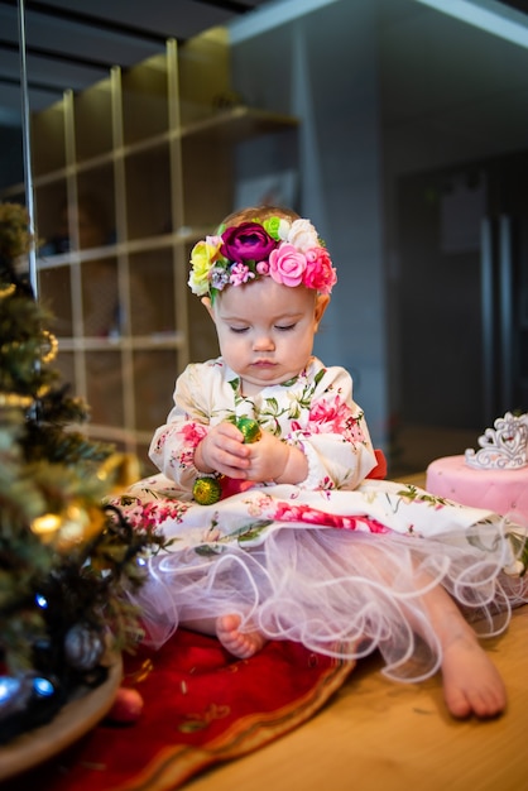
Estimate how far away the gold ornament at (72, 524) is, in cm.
69.6
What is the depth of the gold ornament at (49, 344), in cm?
83.9
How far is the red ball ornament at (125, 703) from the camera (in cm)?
79.3
